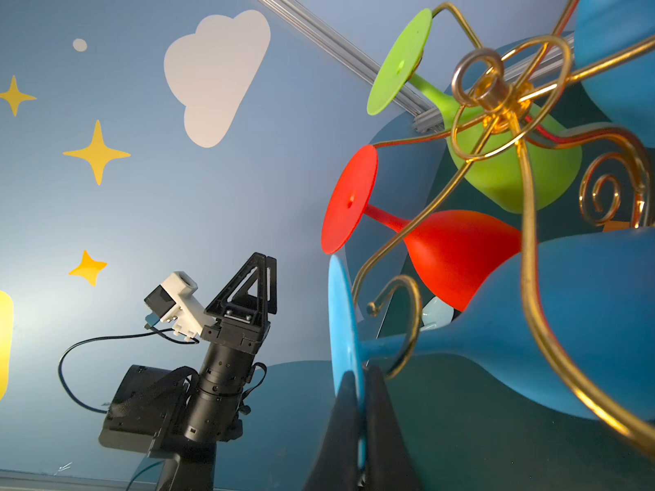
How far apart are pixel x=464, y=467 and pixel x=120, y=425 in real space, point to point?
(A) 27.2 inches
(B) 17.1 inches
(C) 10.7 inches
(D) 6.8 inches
B
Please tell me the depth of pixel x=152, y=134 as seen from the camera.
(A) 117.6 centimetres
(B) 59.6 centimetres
B
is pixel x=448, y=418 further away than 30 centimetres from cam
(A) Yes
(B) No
A
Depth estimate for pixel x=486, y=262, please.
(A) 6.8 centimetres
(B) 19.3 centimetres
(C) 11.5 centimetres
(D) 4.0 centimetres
B
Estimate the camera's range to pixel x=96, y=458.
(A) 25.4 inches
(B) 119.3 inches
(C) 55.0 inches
A
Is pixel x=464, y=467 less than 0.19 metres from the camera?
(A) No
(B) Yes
A
